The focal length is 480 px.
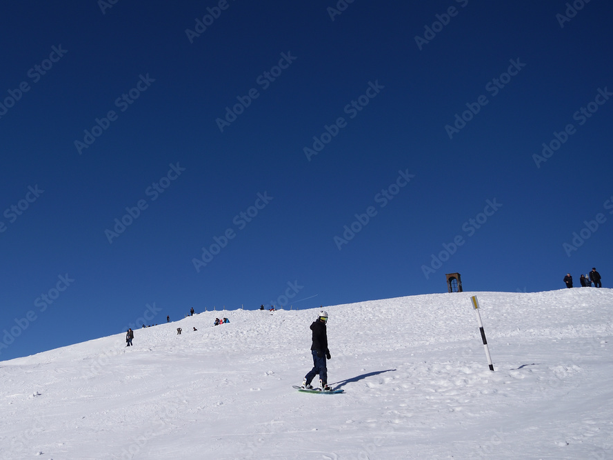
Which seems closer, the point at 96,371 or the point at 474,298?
the point at 474,298

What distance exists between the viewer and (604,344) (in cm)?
1628

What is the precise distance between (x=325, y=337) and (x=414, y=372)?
280 cm

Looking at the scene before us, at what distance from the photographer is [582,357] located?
14.2 meters

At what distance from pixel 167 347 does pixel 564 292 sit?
26426 millimetres

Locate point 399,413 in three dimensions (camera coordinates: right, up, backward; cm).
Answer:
(190, -376, -987)

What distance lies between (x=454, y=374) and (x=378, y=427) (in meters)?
4.05

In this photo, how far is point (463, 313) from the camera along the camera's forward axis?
3228 centimetres

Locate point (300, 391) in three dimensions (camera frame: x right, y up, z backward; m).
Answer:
(-0.15, -4.22, -12.51)

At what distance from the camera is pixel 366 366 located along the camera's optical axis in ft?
51.8

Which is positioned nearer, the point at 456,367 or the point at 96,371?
the point at 456,367

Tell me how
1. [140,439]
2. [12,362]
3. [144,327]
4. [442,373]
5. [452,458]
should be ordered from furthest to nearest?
[144,327]
[12,362]
[442,373]
[140,439]
[452,458]

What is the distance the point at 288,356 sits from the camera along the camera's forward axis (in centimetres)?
2142

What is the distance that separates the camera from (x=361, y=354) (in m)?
19.9

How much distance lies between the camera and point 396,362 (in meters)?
16.0

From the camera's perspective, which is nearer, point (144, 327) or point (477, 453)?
point (477, 453)

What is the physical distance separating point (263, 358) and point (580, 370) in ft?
41.8

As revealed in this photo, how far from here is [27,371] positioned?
1949 cm

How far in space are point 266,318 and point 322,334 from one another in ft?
86.1

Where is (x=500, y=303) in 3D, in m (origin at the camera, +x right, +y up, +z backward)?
(13.45, -5.12, -33.53)

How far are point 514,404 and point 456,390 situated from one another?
1.51 metres

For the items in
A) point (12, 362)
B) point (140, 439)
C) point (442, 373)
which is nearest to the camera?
point (140, 439)

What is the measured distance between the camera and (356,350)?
2168 centimetres
